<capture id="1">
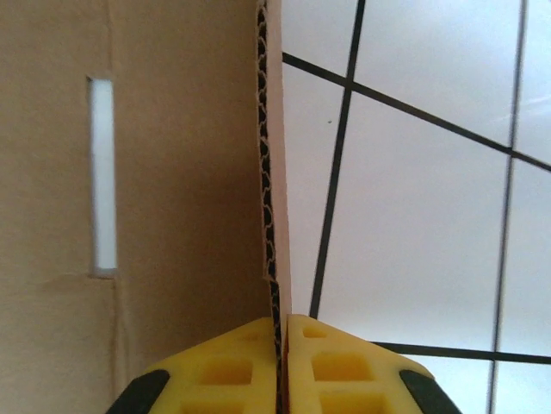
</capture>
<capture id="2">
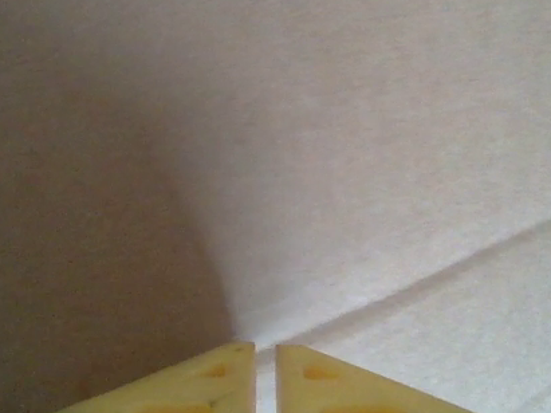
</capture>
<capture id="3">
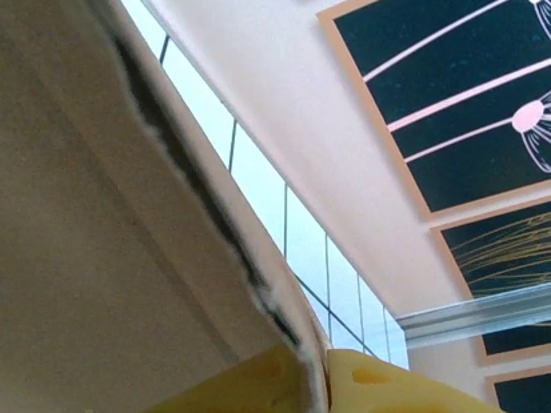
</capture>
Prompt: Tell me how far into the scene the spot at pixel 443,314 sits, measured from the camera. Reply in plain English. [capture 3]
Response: Its depth is about 33.3 inches.

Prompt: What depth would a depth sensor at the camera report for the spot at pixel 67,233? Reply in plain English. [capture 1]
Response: Looks like 3.8 inches.

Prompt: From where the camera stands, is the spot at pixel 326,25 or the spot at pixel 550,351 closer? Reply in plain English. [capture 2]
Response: The spot at pixel 326,25 is in front.

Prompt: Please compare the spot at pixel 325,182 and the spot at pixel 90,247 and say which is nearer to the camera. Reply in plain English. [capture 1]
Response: That's the spot at pixel 90,247.

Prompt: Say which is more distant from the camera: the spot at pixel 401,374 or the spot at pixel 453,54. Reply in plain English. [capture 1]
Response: The spot at pixel 453,54 is farther.

